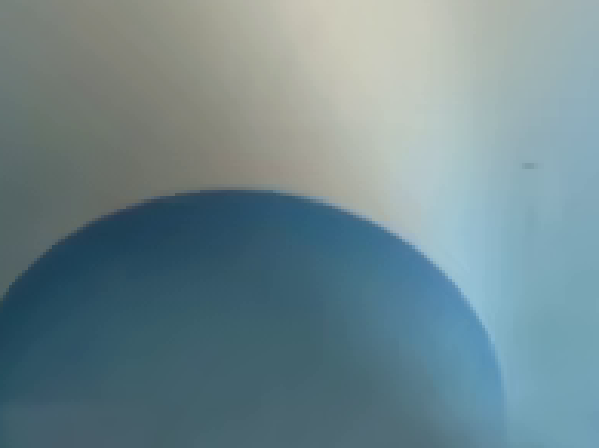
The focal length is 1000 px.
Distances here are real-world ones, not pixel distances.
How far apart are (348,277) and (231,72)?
0.02 metres

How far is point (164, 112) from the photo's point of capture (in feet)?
0.22

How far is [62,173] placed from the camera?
68 millimetres

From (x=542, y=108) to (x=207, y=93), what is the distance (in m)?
0.02

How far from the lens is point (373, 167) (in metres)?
0.07

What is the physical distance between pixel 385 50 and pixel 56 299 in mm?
29

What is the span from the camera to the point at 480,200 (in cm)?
7.0

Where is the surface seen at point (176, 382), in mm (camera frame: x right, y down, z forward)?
(-9, 12, 74)

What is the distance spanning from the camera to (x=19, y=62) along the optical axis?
0.215ft

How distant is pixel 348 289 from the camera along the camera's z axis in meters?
0.07

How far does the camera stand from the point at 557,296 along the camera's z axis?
0.07 metres

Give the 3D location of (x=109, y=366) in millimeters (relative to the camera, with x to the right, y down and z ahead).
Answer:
(-14, 11, 73)

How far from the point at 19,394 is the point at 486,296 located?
3.5 centimetres

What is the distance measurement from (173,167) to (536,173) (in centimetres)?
2.5

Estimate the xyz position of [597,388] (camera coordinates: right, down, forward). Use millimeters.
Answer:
(22, 12, 76)

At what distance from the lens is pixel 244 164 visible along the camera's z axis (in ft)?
0.23

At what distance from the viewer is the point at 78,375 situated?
2.88 inches
